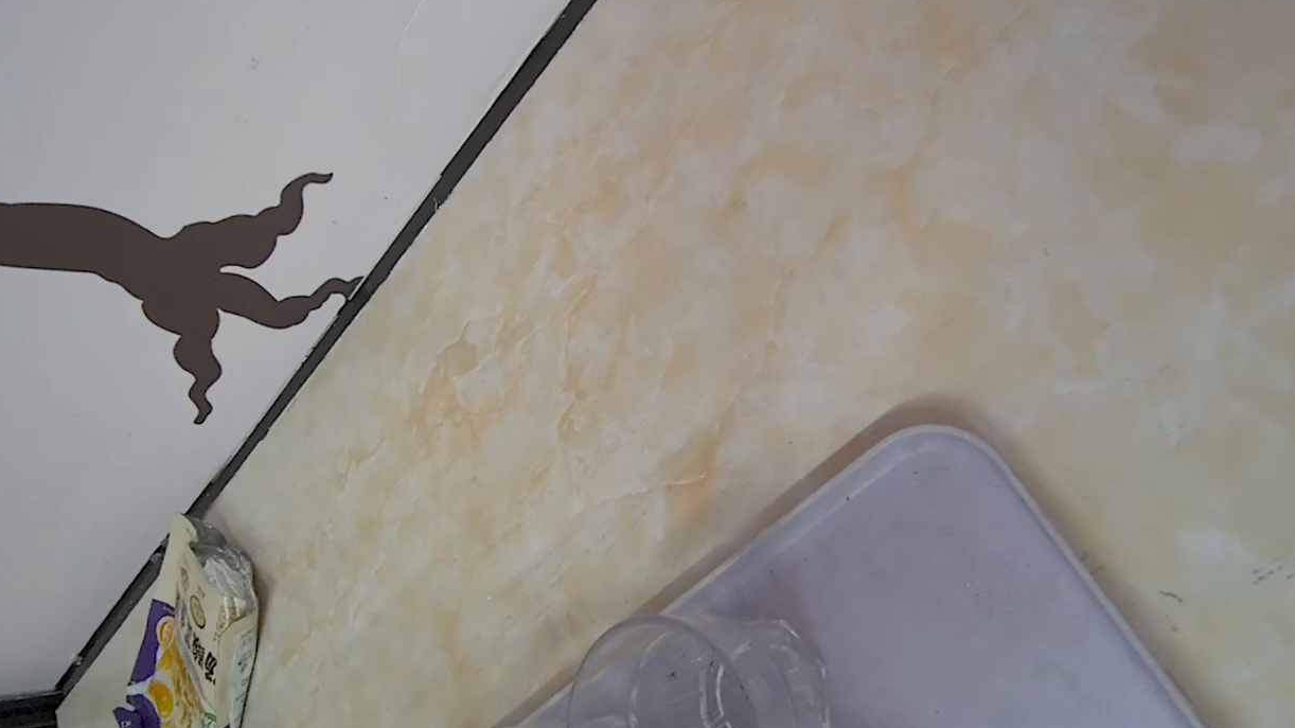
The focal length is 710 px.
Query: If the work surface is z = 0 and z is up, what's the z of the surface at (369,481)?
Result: 0.0 centimeters.
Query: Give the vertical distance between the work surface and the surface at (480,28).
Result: 1.6 centimeters.
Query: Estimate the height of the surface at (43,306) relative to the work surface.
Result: 14.9 centimeters.
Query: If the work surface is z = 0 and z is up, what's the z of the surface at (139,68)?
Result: 15.9 centimeters.
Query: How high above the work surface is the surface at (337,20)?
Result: 8.7 centimeters.
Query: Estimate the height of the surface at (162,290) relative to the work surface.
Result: 9.3 centimeters.
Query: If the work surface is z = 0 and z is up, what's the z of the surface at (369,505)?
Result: 0.0 centimeters.
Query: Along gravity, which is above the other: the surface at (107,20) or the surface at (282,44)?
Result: The surface at (107,20).
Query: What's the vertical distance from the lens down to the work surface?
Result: 31.0 centimeters.
